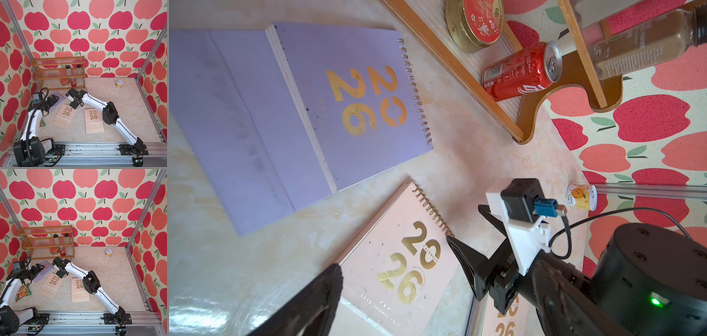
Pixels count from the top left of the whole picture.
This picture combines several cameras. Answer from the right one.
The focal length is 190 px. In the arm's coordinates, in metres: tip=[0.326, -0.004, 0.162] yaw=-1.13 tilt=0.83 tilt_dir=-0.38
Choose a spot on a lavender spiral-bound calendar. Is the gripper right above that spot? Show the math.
Lavender spiral-bound calendar: pixel (355, 96)
Spot straight below the gripper: (353, 219)
Gap right in the image ≈ -0.004 m
Gap up in the image ≈ 0.127 m
Image right, in the arm's axes = (cos(yaw), sin(yaw)) = (cos(-1.13), sin(-1.13)) = (0.427, -0.904)
Image up, in the arm's axes = (-sin(yaw), cos(yaw)) = (0.904, 0.427)
Move = gap right * image right + gap up * image up = -0.004 * (0.427, -0.904) + 0.127 * (0.904, 0.427) = (0.113, 0.058) m
Goal = tip + move = (0.326, -0.004) + (0.113, 0.058) = (0.439, 0.054) m
Distance to move = sqrt(0.113^2 + 0.058^2) = 0.127 m
Lined up (within 0.02 m)? 0.127 >= 0.02, so no
